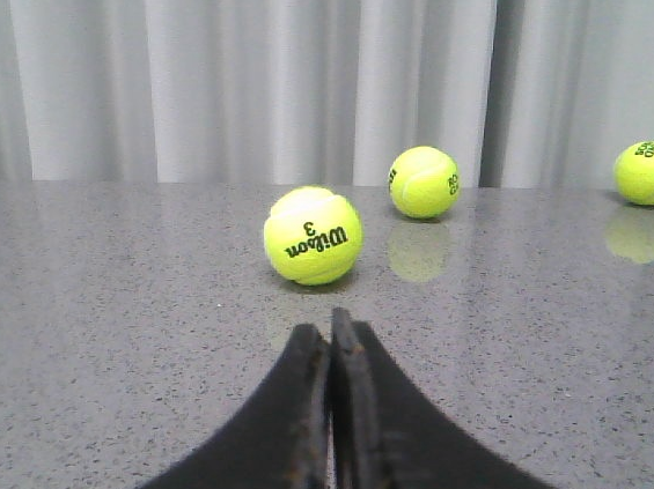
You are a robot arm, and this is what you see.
> What distance is there between the point at <369, 126> and the point at <417, 330>?
[A] 17.7 centimetres [B] 36.0 centimetres
B
> does the point at <355, 54> sit closer to the lens than the point at <68, 461> does
[A] Yes [B] No
B
> How far into the scene is the point at <369, 126>, counting from the camera?
[A] 23.7 centimetres [B] 64.8 centimetres [C] 39.2 centimetres [D] 14.3 centimetres
B
> Of the two, the point at <23, 242> and the point at <417, 330>, which is closest to the camera?
[A] the point at <417, 330> [B] the point at <23, 242>
A
